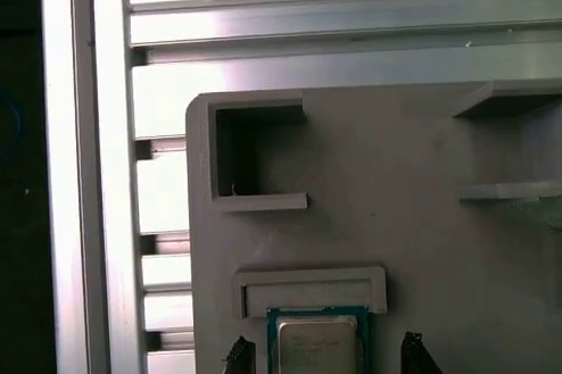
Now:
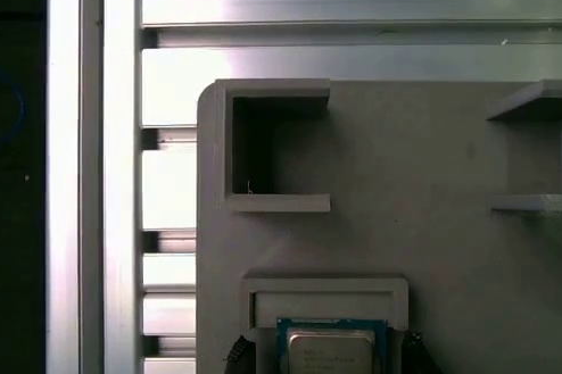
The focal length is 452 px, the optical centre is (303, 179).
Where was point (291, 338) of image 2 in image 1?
[280, 326]
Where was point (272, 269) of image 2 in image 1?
[261, 265]
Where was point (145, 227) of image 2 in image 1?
[142, 232]
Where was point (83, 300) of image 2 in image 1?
[88, 301]
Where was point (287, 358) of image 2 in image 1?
[277, 344]
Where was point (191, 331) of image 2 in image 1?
[189, 325]
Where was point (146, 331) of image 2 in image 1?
[148, 327]
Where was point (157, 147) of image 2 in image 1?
[151, 156]
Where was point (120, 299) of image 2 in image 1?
[122, 300]
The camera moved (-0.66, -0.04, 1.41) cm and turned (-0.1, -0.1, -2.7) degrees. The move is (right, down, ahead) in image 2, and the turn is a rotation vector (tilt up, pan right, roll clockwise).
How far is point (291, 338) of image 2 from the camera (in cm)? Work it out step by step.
Same point in image 1: (280, 326)
Lens distortion: small
Without the rotation = (280, 326) rotated by (0.1, 0.1, 2.7) degrees = (274, 324)
Shift in x = 274 - 291 = -17 px
Pixels from centre = 274 - 303 = -29 px
Depth = (focal length * move right - pixels from centre * move ahead) / shift = (452 * (-0.66) - (-29) * 1.41) / (-17) = (-298.32 - (-40.89)) / (-17) = -257.43 / (-17) = 15.1 cm
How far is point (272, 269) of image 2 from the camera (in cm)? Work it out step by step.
Same point in image 1: (261, 265)
Lens distortion: small
Without the rotation = (261, 265) rotated by (0.1, 0.1, 2.7) degrees = (258, 262)
Shift in x = 258 - 272 = -14 px
Pixels from centre = 258 - 303 = -45 px
Depth = (focal length * move right - pixels from centre * move ahead) / shift = (452 * (-0.66) - (-45) * 1.41) / (-14) = (-298.32 - (-63.45)) / (-14) = -234.87 / (-14) = 16.8 cm
